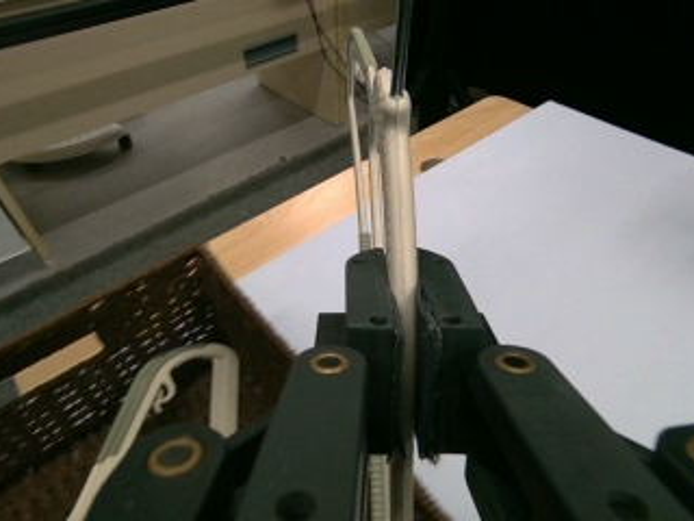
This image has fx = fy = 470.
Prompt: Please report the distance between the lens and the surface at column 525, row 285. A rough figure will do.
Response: about 47 centimetres

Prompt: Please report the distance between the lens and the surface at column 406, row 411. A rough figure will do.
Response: about 9 centimetres

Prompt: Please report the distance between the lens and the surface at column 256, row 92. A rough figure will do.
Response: about 212 centimetres

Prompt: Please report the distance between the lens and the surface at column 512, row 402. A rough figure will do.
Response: about 6 centimetres

